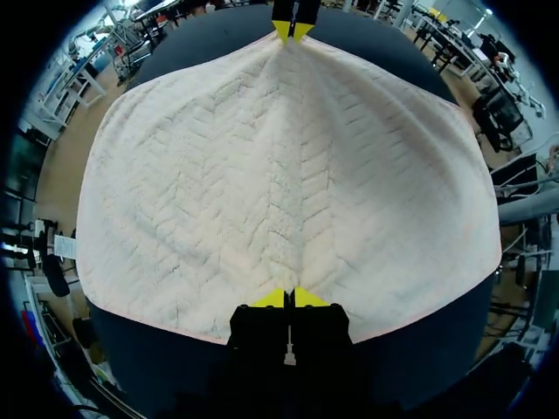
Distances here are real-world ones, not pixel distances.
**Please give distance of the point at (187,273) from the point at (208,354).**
I get 0.08 m.

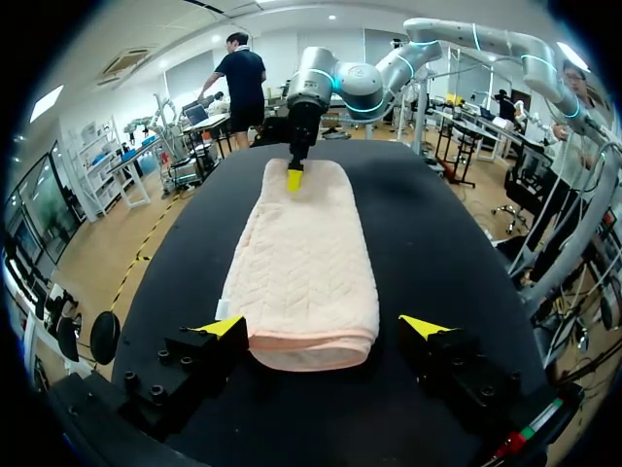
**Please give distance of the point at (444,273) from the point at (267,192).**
I get 0.32 m.

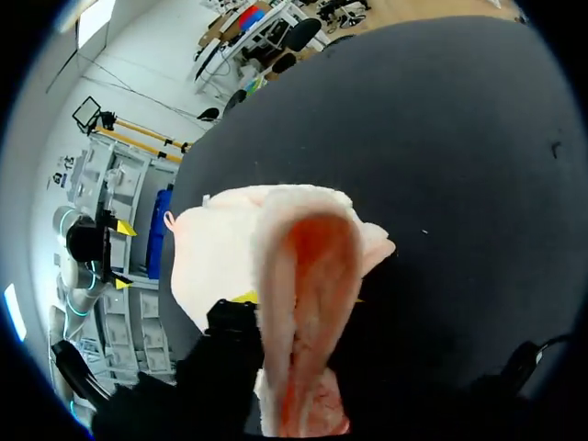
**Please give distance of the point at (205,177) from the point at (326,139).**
I get 0.30 m.

